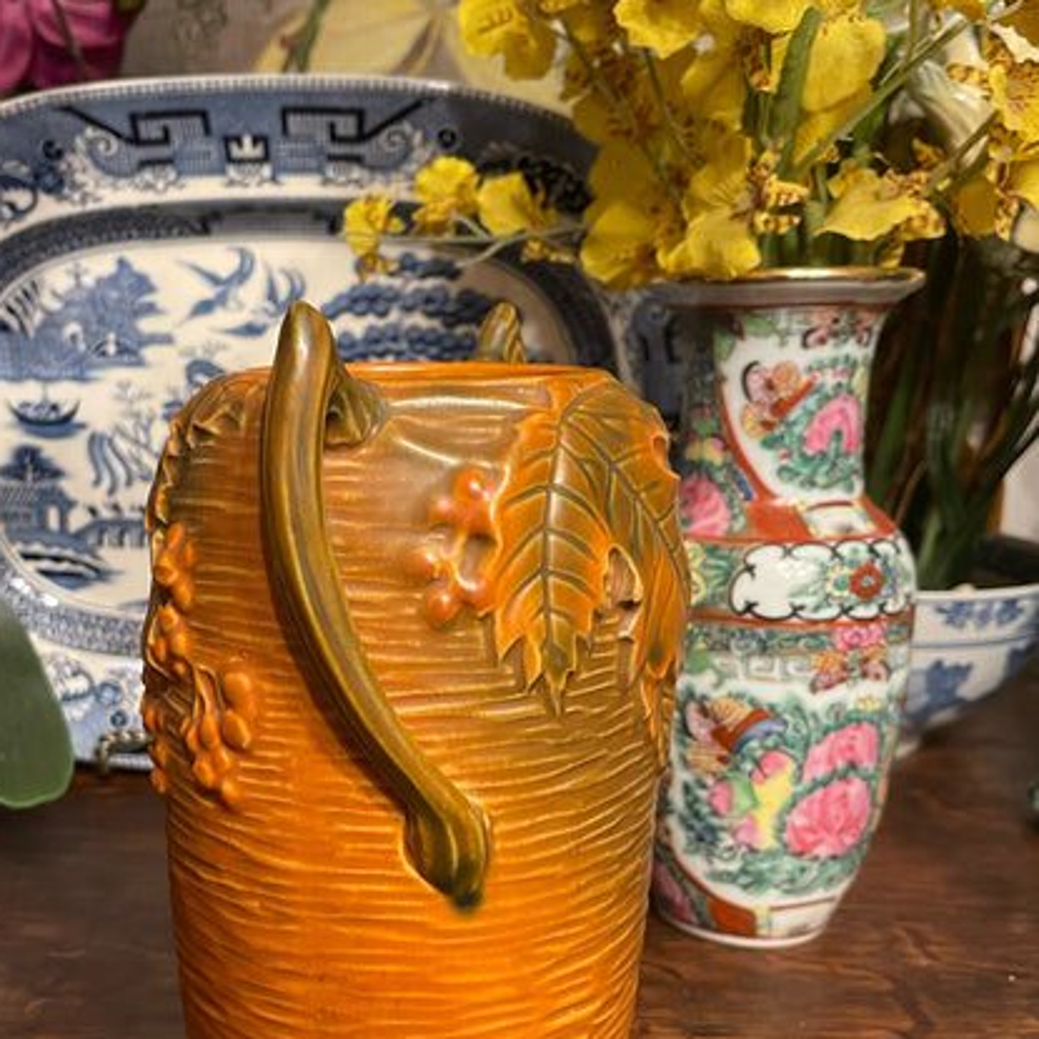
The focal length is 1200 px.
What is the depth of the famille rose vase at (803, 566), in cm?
50.0
